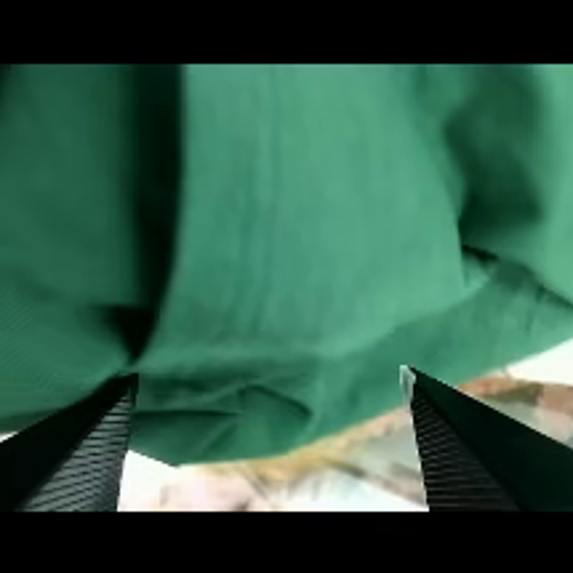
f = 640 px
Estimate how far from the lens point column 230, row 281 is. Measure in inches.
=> 5.5 in.
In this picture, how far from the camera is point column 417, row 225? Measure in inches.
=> 6.9 in.
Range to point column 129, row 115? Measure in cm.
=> 11.6 cm.
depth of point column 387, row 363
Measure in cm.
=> 24.8 cm.
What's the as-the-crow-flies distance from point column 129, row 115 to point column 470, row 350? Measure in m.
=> 0.198 m.
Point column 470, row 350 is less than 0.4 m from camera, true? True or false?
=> True.
